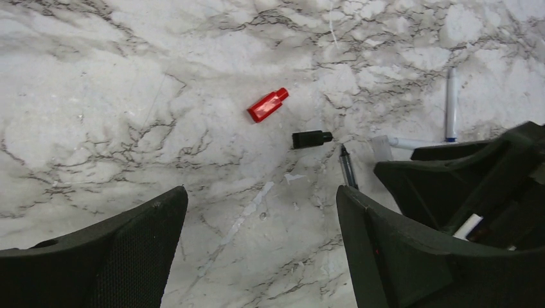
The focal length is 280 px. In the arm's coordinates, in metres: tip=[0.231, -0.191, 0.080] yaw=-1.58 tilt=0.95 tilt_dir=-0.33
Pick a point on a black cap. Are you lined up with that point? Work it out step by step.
Black cap: at (307, 139)
Spot straight below the gripper: (227, 181)
Offset right in the picture: about 0.064 m
Offset up in the picture: about 0.034 m
Picture right, in the arm's axes = (cos(yaw), sin(yaw)) = (cos(-1.58), sin(-1.58)) = (-0.009, -1.000)
Picture up, in the arm's axes = (-sin(yaw), cos(yaw)) = (1.000, -0.009)
Move = offset right * picture right + offset up * picture up = 0.064 * (-0.009, -1.000) + 0.034 * (1.000, -0.009) = (0.033, -0.064) m
Goal = tip + move = (0.231, -0.191) + (0.033, -0.064) = (0.264, -0.255) m
Length of the move = sqrt(0.033^2 + (-0.064)^2) = 0.072 m
Lined up (within 0.02 m)? 0.072 >= 0.02, so no
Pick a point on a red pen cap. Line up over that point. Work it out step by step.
Red pen cap: at (269, 104)
Spot straight below the gripper: (227, 181)
Offset right in the picture: about 0.029 m
Offset up in the picture: about 0.059 m
Picture right, in the arm's axes = (cos(yaw), sin(yaw)) = (cos(-1.58), sin(-1.58)) = (-0.009, -1.000)
Picture up, in the arm's axes = (-sin(yaw), cos(yaw)) = (1.000, -0.009)
Move = offset right * picture right + offset up * picture up = 0.029 * (-0.009, -1.000) + 0.059 * (1.000, -0.009) = (0.059, -0.030) m
Goal = tip + move = (0.231, -0.191) + (0.059, -0.030) = (0.290, -0.221) m
Length of the move = sqrt(0.059^2 + (-0.030)^2) = 0.066 m
Already lined up (within 0.02 m)? 0.066 >= 0.02, so no
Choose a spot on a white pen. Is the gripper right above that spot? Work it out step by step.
White pen: at (451, 134)
Spot straight below the gripper: (227, 181)
Offset right in the picture: about 0.251 m
Offset up in the picture: about 0.045 m
Picture right, in the arm's axes = (cos(yaw), sin(yaw)) = (cos(-1.58), sin(-1.58)) = (-0.009, -1.000)
Picture up, in the arm's axes = (-sin(yaw), cos(yaw)) = (1.000, -0.009)
Move = offset right * picture right + offset up * picture up = 0.251 * (-0.009, -1.000) + 0.045 * (1.000, -0.009) = (0.043, -0.251) m
Goal = tip + move = (0.231, -0.191) + (0.043, -0.251) = (0.274, -0.442) m
Length of the move = sqrt(0.043^2 + (-0.251)^2) = 0.255 m
Lined up (within 0.02 m)? 0.255 >= 0.02, so no
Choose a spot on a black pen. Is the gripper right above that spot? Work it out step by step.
Black pen: at (347, 163)
Spot straight below the gripper: (227, 181)
Offset right in the picture: about 0.110 m
Offset up in the picture: about 0.014 m
Picture right, in the arm's axes = (cos(yaw), sin(yaw)) = (cos(-1.58), sin(-1.58)) = (-0.009, -1.000)
Picture up, in the arm's axes = (-sin(yaw), cos(yaw)) = (1.000, -0.009)
Move = offset right * picture right + offset up * picture up = 0.110 * (-0.009, -1.000) + 0.014 * (1.000, -0.009) = (0.013, -0.110) m
Goal = tip + move = (0.231, -0.191) + (0.013, -0.110) = (0.244, -0.301) m
Length of the move = sqrt(0.013^2 + (-0.110)^2) = 0.111 m
Lined up (within 0.02 m)? 0.111 >= 0.02, so no
